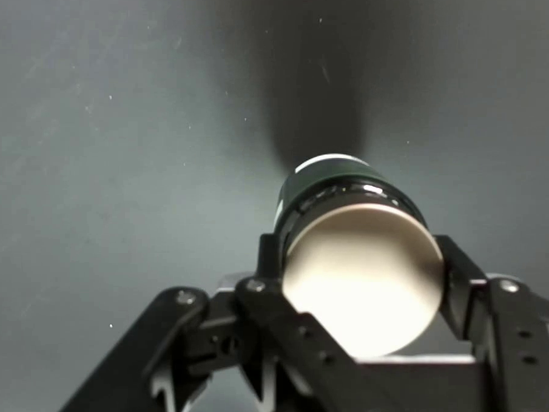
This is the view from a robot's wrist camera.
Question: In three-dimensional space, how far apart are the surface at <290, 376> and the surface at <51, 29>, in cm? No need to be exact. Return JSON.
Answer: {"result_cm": 29}

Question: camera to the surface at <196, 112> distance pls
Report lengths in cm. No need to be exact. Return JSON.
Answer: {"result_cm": 31}

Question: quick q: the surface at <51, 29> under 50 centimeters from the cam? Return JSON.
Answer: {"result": true}

